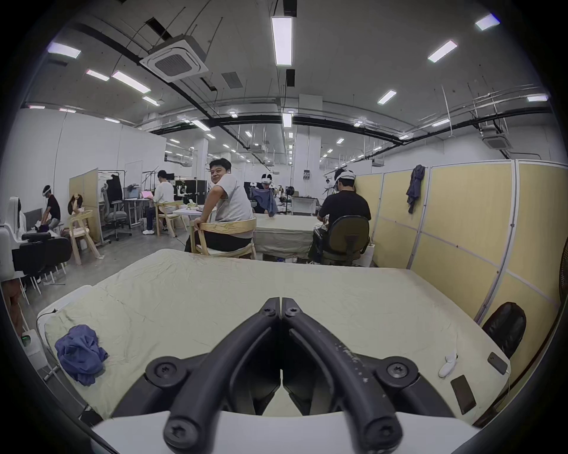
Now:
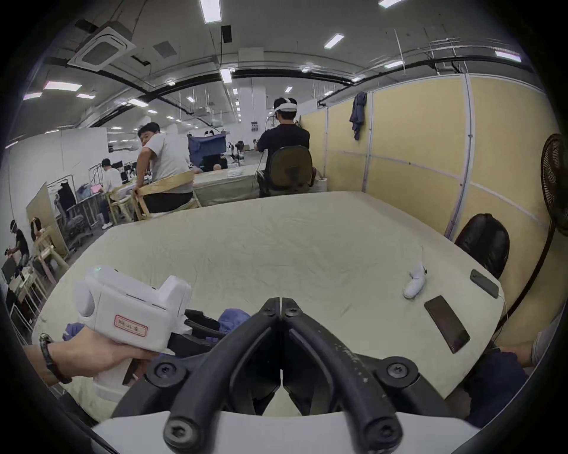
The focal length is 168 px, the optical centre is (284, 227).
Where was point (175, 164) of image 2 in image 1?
[242, 209]
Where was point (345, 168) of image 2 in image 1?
[394, 238]
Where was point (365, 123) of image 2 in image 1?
[420, 198]
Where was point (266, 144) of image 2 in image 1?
[330, 210]
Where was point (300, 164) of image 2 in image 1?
[359, 234]
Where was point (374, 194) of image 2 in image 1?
[421, 271]
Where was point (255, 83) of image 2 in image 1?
[312, 132]
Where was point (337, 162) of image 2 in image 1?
[387, 230]
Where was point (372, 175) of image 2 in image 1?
[420, 251]
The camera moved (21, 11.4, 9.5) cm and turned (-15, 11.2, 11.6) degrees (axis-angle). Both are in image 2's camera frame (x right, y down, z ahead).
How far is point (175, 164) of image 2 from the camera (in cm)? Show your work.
Same point in image 1: (242, 209)
Lens distortion: too large to triangulate
Estimated depth ≈ 103.7 cm
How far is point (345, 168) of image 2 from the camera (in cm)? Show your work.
Same point in image 1: (394, 238)
Lens distortion: too large to triangulate
Estimated depth ≈ 184.8 cm
